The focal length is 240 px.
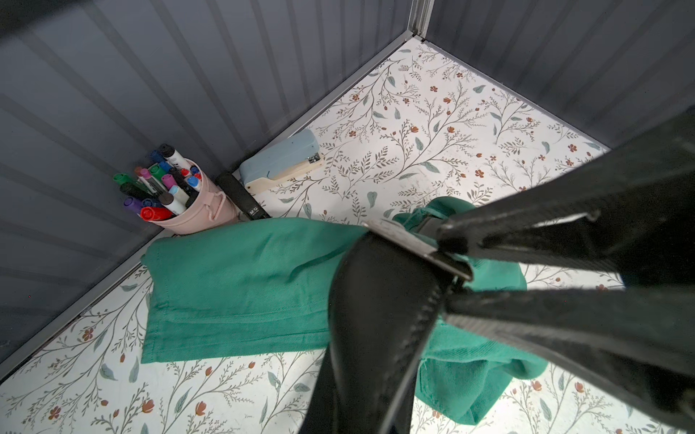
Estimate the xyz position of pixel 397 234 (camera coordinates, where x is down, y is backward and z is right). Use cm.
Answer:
(0.6, -9.2, 1.9)

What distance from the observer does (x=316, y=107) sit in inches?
21.29

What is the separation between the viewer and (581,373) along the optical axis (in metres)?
0.075

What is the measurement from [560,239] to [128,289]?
0.538 metres

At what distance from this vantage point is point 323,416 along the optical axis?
2.43 inches

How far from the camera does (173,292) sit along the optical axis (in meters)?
0.366

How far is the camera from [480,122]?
0.506m

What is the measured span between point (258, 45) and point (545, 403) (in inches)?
24.97

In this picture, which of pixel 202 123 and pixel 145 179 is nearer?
pixel 145 179

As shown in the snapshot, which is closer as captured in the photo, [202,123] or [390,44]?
[202,123]

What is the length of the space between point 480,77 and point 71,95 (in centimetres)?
68.5

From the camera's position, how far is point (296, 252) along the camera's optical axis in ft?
1.257

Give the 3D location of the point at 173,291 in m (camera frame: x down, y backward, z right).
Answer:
(0.105, -0.365, -0.262)

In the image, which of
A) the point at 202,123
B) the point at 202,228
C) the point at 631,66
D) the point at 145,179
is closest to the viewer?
the point at 145,179

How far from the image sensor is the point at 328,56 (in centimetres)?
49.7

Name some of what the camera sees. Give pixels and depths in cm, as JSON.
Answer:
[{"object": "blue stapler", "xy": [280, 159], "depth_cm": 41.6}, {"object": "pink pen cup", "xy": [187, 211], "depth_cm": 31.8}]

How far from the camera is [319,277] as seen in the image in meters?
0.367

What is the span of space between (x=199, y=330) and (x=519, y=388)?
1.513 ft
